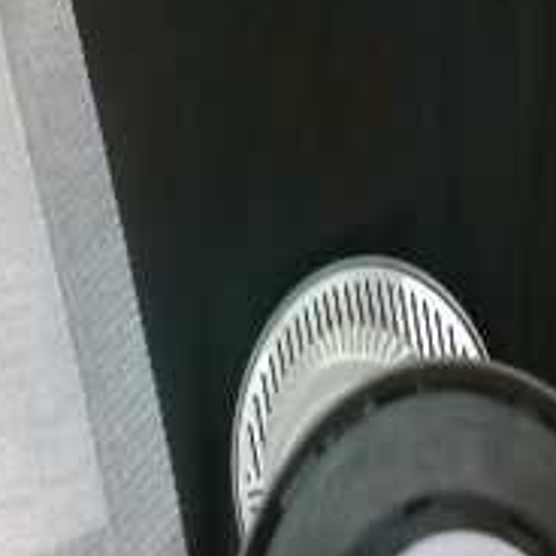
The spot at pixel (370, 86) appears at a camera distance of 41.4 centimetres.
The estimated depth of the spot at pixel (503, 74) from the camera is 41.2 centimetres.
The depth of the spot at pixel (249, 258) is 42.2 centimetres.
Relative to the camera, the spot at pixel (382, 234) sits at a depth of 41.9 centimetres.
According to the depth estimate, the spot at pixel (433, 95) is 41.4 centimetres from the camera.
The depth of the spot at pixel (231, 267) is 42.3 centimetres.
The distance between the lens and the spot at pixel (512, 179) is 41.6 centimetres.
